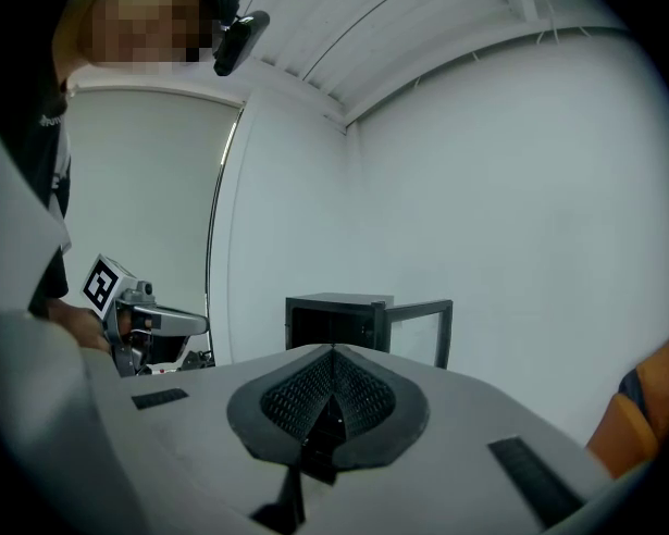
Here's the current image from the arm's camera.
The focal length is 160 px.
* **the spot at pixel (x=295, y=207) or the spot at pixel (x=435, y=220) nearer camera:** spot at pixel (x=435, y=220)
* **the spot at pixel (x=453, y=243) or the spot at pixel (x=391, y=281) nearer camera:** spot at pixel (x=453, y=243)
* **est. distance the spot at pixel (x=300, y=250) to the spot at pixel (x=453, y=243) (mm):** 945
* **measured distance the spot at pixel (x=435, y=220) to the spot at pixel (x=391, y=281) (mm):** 498
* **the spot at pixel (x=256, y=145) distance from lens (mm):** 893
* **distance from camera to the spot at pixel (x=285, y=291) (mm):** 1004
